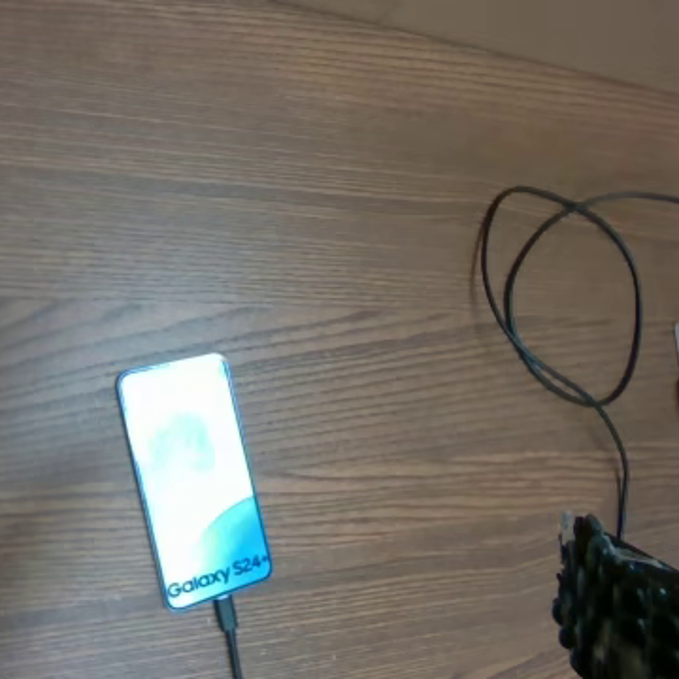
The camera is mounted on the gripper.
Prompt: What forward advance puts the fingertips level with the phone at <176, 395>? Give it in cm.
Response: 28.3 cm.

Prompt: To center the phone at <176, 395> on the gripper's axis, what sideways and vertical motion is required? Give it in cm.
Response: Left 6.8 cm / down 14.2 cm.

